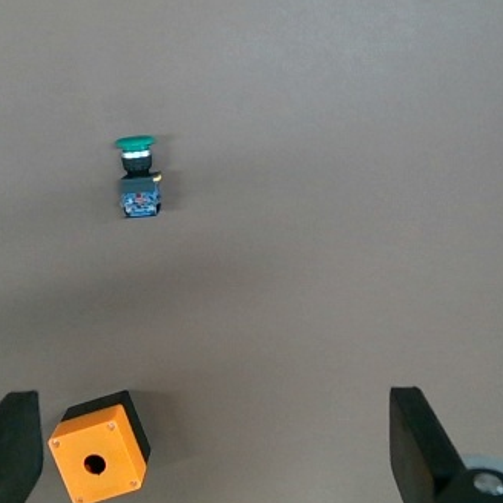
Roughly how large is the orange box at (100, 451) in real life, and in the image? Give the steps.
Actual size ≈ 9.6 cm
Opposite edges: (85, 404), (115, 496)
Apparent size = √((115 - 85)² + (496 - 404)²) = 97 px
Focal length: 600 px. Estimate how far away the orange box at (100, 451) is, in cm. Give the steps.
Depth = focal length · actual size / apparent size = 600 · 9.6 / 97 = 59.4 cm
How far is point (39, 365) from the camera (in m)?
0.638
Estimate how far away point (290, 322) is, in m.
0.633
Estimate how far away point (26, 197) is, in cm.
61.1
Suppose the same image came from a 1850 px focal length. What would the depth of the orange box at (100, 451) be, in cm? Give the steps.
Depth = focal length · actual size / apparent size = 1850 · 9.6 / 97 = 183.1 cm
